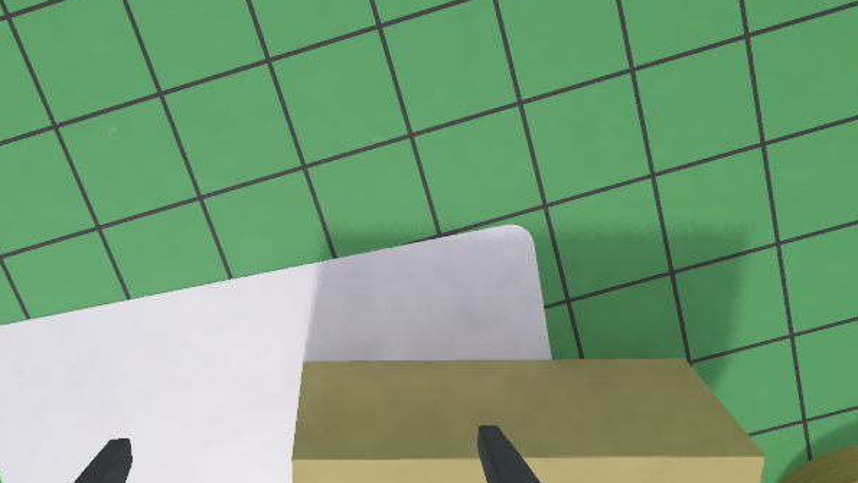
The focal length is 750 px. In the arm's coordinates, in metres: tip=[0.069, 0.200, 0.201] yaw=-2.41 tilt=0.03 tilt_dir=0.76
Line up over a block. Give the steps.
Block: at (555, 414)
Spot straight below the gripper: (329, 190)
Offset right in the picture ≈ 0.076 m
Offset up in the picture ≈ -0.071 m
Picture right, in the arm's axes = (cos(yaw), sin(yaw)) = (cos(-2.41), sin(-2.41)) = (-0.744, -0.668)
Picture up, in the arm's axes = (-sin(yaw), cos(yaw)) = (0.668, -0.744)
Move = offset right * picture right + offset up * picture up = 0.076 * (-0.744, -0.668) + (-0.071) * (0.668, -0.744) = (-0.104, 0.002) m
New position = tip + move = (0.069, 0.200) + (-0.104, 0.002) = (-0.035, 0.202) m
Distance to move = sqrt((-0.104)^2 + 0.002^2) = 0.104 m
Lined up to begin with (within 0.02 m)? 0.104 >= 0.02, so no
